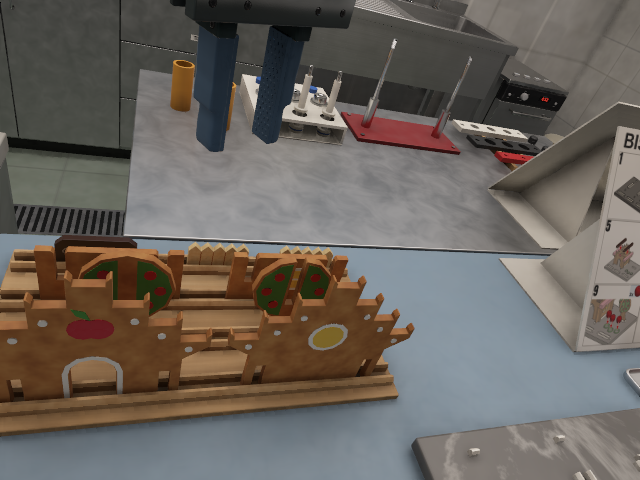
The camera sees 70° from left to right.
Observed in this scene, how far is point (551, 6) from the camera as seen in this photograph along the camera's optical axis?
2.97 metres

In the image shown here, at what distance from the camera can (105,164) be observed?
2148 mm

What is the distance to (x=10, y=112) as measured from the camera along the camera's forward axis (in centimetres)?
189.7

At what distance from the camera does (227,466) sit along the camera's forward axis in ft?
1.26

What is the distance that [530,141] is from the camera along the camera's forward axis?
1.29 m

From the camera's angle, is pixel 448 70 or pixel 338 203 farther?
pixel 448 70

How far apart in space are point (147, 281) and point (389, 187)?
0.56 metres

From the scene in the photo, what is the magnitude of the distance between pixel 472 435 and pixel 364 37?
2.07m

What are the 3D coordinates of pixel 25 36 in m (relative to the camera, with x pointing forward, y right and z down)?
(1.737, -1.125, -0.778)

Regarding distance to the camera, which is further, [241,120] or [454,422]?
[241,120]

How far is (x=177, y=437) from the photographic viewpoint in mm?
392

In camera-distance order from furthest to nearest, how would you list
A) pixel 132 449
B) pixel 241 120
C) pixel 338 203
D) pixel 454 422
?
pixel 241 120 → pixel 338 203 → pixel 454 422 → pixel 132 449

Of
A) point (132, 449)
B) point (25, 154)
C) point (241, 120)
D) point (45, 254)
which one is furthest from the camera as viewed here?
point (25, 154)

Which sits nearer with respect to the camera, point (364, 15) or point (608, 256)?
point (608, 256)

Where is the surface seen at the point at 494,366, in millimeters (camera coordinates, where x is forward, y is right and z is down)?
(561, 215, 156)

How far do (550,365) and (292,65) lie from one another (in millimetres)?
513

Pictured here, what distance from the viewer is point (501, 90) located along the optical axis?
265.4 centimetres

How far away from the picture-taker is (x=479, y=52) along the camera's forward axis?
237.0 centimetres

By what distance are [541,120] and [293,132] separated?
2.45 meters

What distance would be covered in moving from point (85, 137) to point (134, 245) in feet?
5.98

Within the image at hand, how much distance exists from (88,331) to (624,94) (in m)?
3.65

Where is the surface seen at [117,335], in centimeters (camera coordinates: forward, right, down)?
(34.5, -15.4, 7.3)

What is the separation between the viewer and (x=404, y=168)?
941 millimetres
